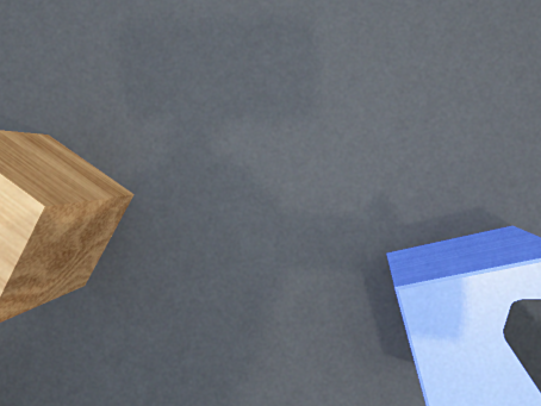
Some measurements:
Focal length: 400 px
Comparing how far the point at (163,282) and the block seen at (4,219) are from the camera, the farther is the point at (163,282).
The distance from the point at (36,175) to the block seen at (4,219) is 20 millimetres.
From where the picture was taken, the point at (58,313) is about 200 millimetres away.
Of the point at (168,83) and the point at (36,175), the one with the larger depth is the point at (168,83).
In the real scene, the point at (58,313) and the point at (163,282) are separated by 60 millimetres, point to point.
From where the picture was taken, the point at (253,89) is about 167 millimetres away.
